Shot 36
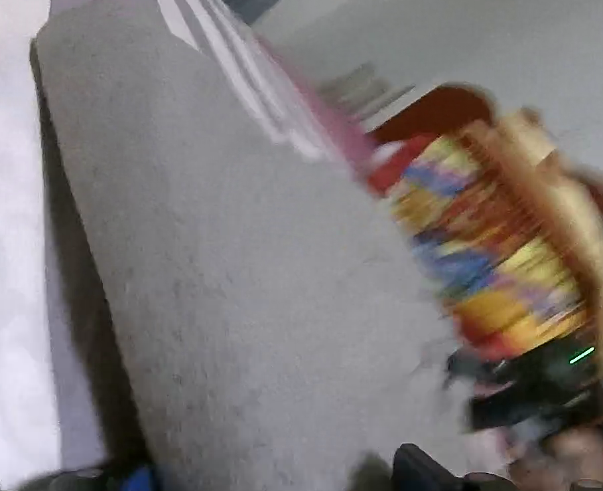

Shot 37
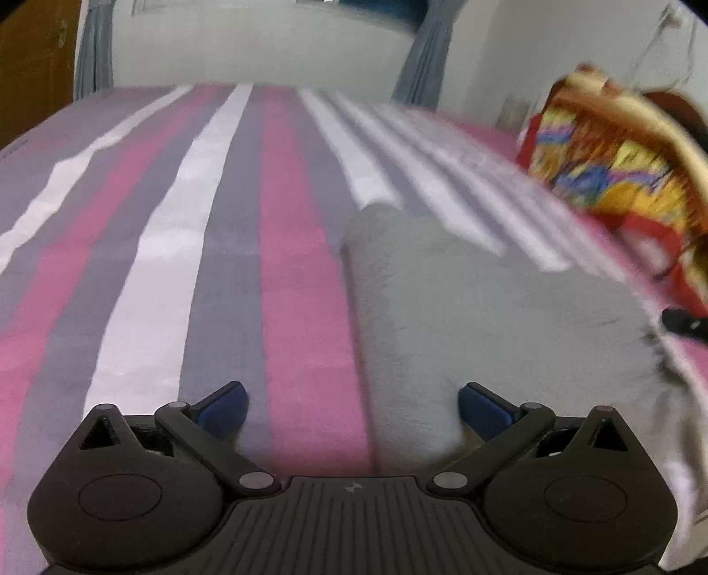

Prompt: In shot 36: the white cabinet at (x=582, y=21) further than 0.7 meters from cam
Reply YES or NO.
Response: YES

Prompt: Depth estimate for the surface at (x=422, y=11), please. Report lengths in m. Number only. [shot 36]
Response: 1.67

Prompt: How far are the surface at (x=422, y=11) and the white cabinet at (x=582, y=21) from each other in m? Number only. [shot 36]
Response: 0.60

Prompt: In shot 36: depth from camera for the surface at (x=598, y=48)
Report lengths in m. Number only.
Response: 1.33

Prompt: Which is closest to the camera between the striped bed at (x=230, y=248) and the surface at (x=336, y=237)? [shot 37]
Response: striped bed at (x=230, y=248)

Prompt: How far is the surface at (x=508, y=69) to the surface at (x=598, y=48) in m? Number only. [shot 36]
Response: 0.34

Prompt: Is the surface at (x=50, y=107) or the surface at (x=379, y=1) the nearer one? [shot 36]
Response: surface at (x=50, y=107)

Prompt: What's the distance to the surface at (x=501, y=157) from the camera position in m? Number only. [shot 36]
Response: 0.86

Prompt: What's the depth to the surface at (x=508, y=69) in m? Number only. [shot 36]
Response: 1.46

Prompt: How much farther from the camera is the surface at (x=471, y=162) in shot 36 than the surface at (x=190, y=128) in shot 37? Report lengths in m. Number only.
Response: 0.51

